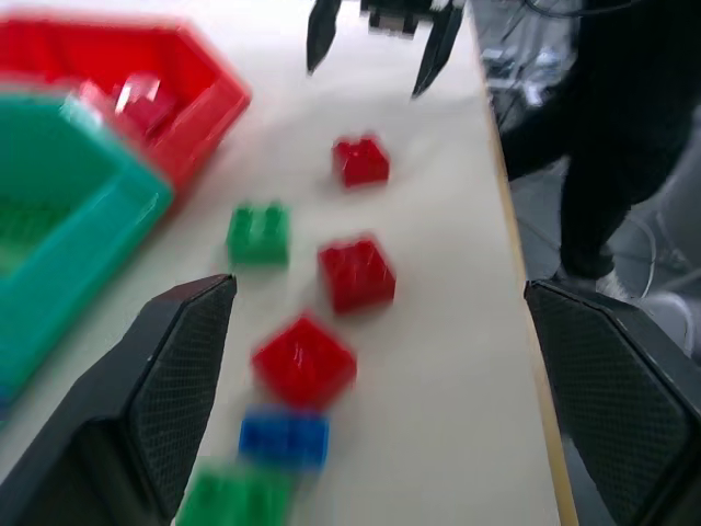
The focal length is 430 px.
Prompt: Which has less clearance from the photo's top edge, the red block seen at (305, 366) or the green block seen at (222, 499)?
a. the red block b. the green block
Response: a

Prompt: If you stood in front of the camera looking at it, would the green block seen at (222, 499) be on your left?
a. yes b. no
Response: b

